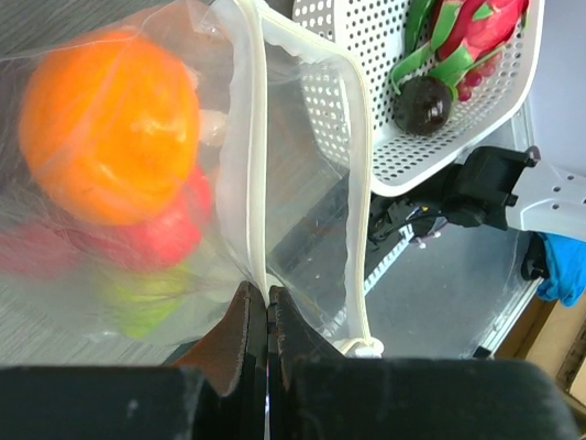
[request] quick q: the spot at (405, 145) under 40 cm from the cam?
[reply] nope
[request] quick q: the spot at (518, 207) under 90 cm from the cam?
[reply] yep
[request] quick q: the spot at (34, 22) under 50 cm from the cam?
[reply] yep
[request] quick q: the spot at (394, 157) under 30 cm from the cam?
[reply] nope
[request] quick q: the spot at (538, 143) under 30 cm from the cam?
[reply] nope
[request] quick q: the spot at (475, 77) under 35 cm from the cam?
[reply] nope
